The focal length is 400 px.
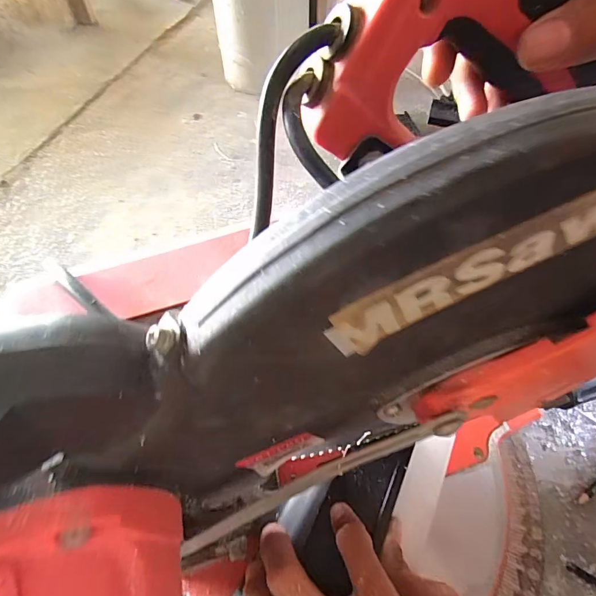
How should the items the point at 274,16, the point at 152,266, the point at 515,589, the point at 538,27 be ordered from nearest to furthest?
the point at 538,27, the point at 152,266, the point at 515,589, the point at 274,16

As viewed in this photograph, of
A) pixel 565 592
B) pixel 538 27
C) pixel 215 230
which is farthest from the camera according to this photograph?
pixel 215 230

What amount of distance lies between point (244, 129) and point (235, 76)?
0.13 meters

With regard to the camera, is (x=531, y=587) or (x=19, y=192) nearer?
(x=531, y=587)

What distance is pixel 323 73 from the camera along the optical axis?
150 millimetres

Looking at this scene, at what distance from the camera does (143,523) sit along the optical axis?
150 mm

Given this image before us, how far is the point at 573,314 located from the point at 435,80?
121 mm

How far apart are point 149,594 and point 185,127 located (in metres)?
0.71

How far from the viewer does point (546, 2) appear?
142 mm

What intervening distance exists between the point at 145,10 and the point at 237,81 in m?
0.43

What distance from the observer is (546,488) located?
0.39 metres

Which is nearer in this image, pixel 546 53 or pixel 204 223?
pixel 546 53

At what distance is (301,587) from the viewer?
0.698 feet

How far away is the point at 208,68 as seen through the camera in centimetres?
80.4

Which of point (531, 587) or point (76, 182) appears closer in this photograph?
point (531, 587)

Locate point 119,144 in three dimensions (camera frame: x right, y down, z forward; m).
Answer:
(-0.302, -0.268, 0.675)

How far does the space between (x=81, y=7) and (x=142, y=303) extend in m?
1.05

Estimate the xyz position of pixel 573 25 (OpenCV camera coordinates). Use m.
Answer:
(0.106, -0.105, 0.140)

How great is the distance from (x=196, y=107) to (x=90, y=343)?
0.74m

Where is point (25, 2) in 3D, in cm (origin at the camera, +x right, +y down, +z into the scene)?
(-60.4, -66.4, 86.9)

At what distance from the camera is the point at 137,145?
0.68 m

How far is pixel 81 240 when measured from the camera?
55.1 centimetres

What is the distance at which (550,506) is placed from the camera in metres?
0.38
